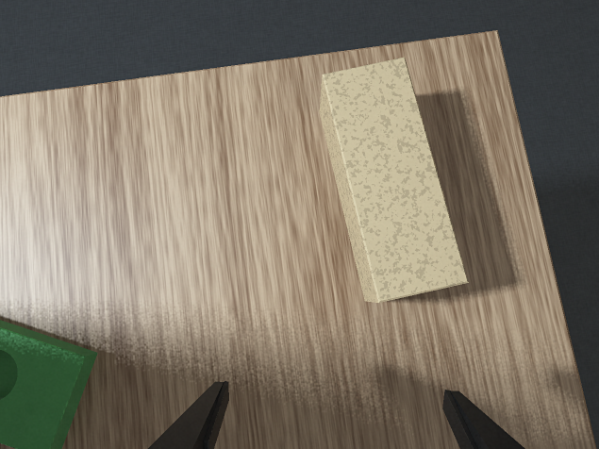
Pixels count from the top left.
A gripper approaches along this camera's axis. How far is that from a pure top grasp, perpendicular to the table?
9 deg
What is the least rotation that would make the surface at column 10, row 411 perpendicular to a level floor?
90 deg
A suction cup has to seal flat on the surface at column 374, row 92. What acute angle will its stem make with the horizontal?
90 deg
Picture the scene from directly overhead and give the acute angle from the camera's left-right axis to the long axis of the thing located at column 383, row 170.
78 deg
